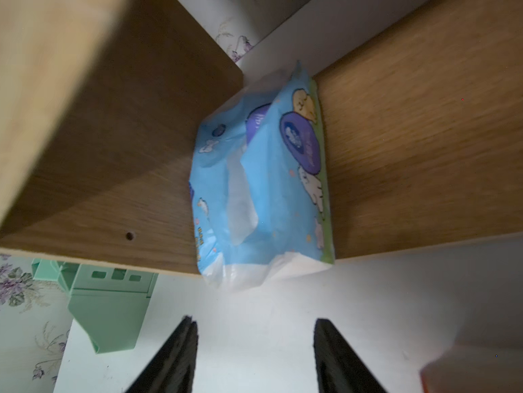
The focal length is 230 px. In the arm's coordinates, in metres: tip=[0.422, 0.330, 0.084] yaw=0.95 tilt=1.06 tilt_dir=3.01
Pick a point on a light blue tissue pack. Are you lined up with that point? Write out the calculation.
Light blue tissue pack: pixel (262, 182)
Spot straight below the gripper: (326, 324)
Offset right in the image ~ 0.003 m
Offset up in the image ~ 0.067 m
Image right, in the arm's axes = (cos(yaw), sin(yaw)) = (cos(0.95), sin(0.95)) = (0.582, 0.813)
Image up, in the arm's axes = (-sin(yaw), cos(yaw)) = (-0.813, 0.582)
Move = offset right * image right + offset up * image up = 0.003 * (0.582, 0.813) + 0.067 * (-0.813, 0.582) = (-0.053, 0.041) m
New position = tip + move = (0.422, 0.330) + (-0.053, 0.041) = (0.369, 0.371) m
Distance to move = sqrt((-0.053)**2 + 0.041**2) = 0.067 m
Lined up (within 0.02 m)? 0.067 >= 0.02, so no
